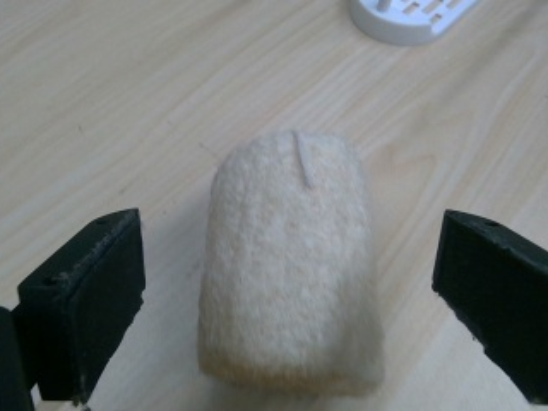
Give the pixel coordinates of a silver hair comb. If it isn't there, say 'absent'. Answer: absent
